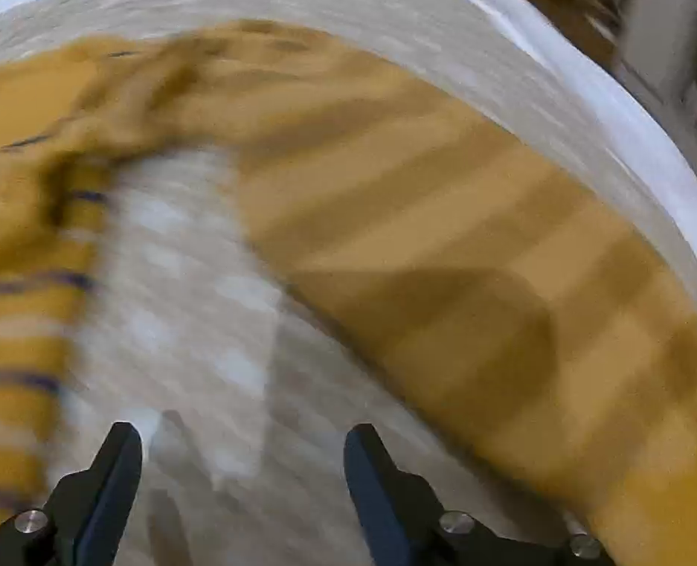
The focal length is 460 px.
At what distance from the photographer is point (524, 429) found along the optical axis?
0.13m

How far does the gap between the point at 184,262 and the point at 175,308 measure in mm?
22

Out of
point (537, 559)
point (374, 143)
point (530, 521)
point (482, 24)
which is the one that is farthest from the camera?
point (482, 24)

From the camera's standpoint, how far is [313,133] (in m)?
0.18

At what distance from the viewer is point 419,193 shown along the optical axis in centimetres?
17.8

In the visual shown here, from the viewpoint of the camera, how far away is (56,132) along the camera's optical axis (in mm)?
211

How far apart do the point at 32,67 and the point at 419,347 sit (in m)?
0.35

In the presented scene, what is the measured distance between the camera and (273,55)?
22.9 cm

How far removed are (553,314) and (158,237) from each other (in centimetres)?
15.7

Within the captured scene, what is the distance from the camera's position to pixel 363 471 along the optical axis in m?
0.10

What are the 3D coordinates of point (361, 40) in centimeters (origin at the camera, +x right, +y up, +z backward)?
(1.6, 16.4, -28.1)

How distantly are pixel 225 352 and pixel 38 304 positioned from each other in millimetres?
76

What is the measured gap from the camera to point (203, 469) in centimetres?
12.4

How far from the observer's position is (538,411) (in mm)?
129

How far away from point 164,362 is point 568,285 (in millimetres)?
147

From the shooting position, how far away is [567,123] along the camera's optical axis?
23.5 centimetres

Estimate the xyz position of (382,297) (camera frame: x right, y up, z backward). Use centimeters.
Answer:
(1.1, -0.5, -15.2)

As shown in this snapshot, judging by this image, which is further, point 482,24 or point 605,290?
point 482,24

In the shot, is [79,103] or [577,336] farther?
[79,103]

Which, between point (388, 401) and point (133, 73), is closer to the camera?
point (388, 401)

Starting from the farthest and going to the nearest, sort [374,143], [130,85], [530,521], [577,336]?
[130,85]
[374,143]
[577,336]
[530,521]

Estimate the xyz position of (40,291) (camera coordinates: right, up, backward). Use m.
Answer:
(-0.116, -0.002, -0.145)
